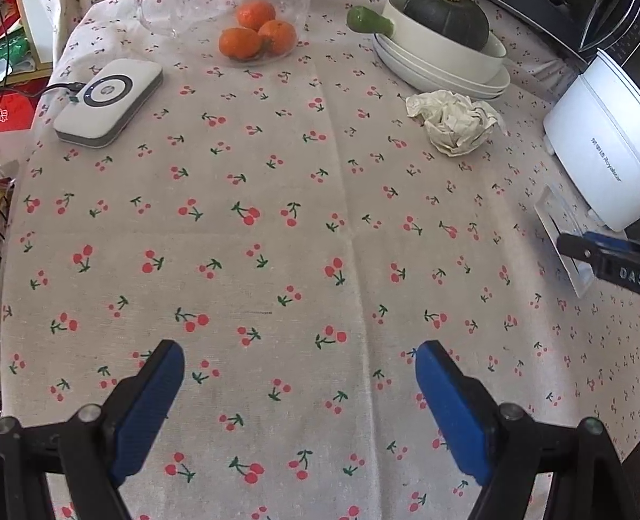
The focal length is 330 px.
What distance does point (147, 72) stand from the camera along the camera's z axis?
0.210 m

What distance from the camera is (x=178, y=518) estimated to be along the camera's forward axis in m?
0.118

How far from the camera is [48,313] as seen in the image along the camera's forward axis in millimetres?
137

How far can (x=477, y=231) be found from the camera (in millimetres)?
253

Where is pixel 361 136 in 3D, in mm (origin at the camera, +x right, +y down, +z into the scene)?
(35, -101, 256)

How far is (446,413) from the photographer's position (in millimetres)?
86

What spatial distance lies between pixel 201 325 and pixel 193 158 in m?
0.114

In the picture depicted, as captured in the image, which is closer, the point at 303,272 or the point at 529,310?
the point at 303,272

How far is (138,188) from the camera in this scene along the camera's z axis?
0.605ft

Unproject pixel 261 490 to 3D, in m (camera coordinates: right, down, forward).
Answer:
(-0.028, 0.119, 0.138)

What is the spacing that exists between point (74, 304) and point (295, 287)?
0.131 m

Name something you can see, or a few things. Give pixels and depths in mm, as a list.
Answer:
- paper wad (454, 119): 249 mm

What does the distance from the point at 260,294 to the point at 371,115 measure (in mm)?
193

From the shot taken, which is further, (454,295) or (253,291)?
(454,295)

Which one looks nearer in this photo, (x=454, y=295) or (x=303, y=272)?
(x=303, y=272)

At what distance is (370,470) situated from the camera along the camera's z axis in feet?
0.512

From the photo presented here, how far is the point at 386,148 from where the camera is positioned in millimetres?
257

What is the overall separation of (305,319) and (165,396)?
0.103m
